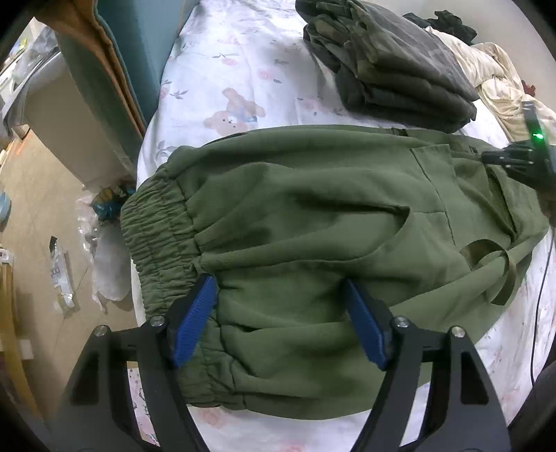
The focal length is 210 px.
Q: What depth would a depth sensor at the camera report for the point at (159, 97)? Tell me briefly.
A: 0.16 m or so.
Q: At what distance from the camera does the point at (278, 291) appear? Tell me briefly.
A: About 0.11 m.
Q: What distance separates the point at (159, 97) from the point at (220, 186)? Tell me briefly.
A: About 0.14 m apart.
